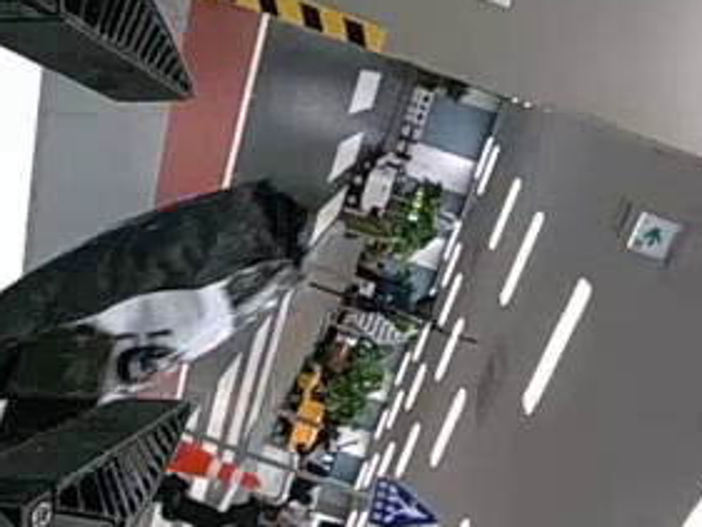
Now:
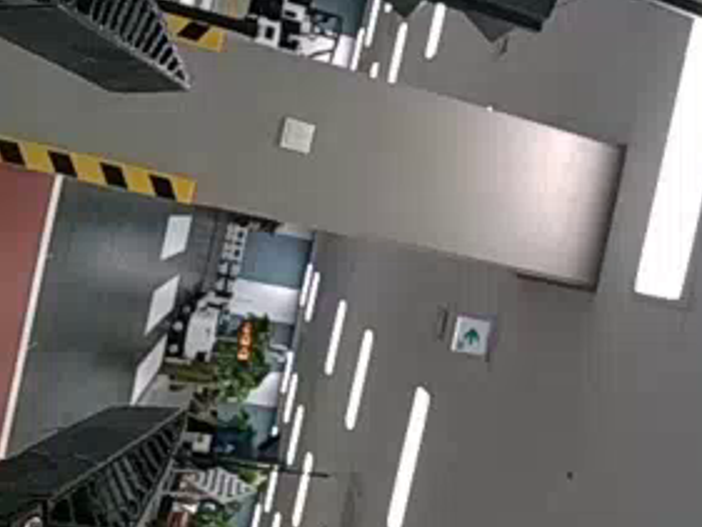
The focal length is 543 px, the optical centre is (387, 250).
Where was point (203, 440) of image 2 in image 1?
[368, 287]
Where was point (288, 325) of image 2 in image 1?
[460, 196]
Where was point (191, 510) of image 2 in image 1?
[350, 343]
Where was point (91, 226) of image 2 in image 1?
[290, 71]
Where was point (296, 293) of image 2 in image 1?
[472, 165]
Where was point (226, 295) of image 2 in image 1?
[405, 157]
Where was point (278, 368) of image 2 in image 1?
[444, 234]
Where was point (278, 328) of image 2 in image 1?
[450, 197]
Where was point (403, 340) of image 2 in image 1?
[575, 229]
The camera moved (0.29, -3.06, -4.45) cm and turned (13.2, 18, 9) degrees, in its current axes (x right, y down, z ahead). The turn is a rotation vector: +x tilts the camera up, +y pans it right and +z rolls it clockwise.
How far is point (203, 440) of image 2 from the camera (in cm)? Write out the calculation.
Match in image 1: (368, 287)
Lens distortion: small
Without the rotation = (368, 287) rotated by (-13.2, -18, -9) degrees = (202, 442)
Parallax in y = 442 - 440 = 2 px, too small to triangulate
Depth: about 992.0 cm
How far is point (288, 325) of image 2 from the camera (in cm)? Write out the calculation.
Match in image 1: (460, 196)
Lens distortion: small
Without the rotation = (460, 196) rotated by (-13.2, -18, -9) degrees = (288, 325)
Parallax in x = 288 - 288 = 0 px, too small to triangulate
Depth: about 1035.6 cm
